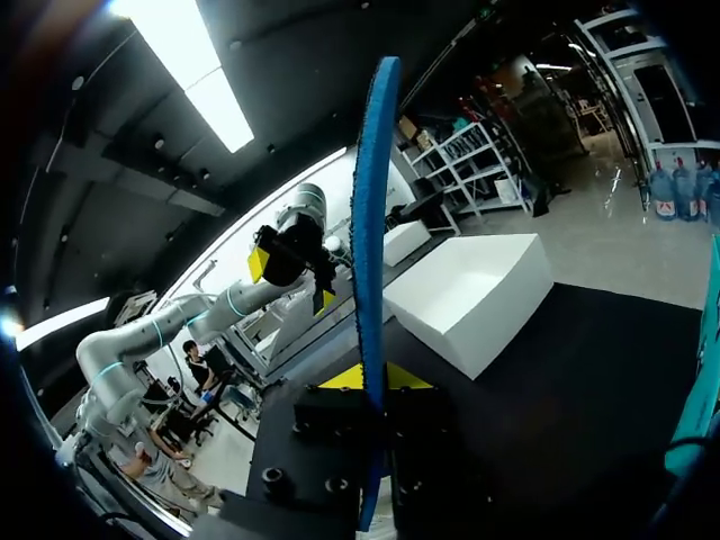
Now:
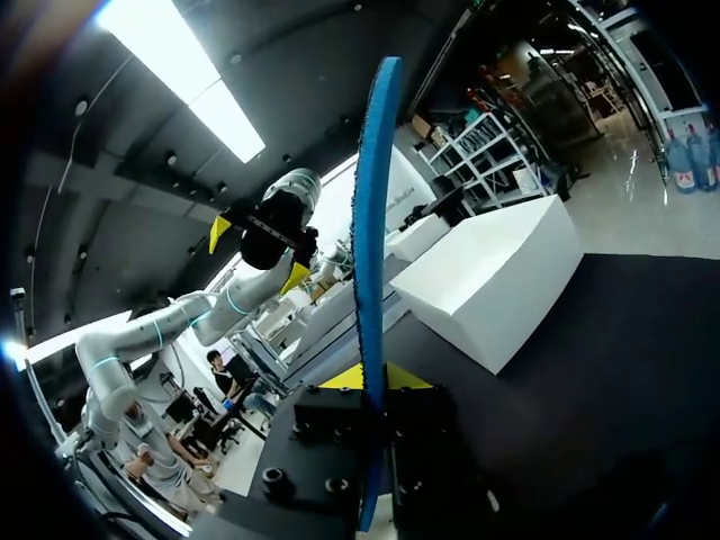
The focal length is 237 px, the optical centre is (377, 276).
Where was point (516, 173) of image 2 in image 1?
[498, 183]
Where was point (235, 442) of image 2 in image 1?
[209, 434]
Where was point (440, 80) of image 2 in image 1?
[433, 85]
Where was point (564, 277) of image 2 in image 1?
[534, 303]
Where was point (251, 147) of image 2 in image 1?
[240, 138]
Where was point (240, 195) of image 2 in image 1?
[221, 182]
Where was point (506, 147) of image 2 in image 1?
[491, 157]
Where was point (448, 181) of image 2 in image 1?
[428, 184]
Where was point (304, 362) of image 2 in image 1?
[286, 358]
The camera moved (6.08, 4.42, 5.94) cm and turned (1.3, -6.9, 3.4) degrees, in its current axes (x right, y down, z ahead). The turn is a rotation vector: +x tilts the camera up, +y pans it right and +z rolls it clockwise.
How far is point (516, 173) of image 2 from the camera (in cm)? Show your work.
Same point in image 1: (498, 183)
Lens distortion: too large to triangulate
Estimated depth ≈ 262.8 cm
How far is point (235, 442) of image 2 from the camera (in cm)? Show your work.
Same point in image 1: (209, 434)
Lens distortion: too large to triangulate
Estimated depth ≈ 260.1 cm
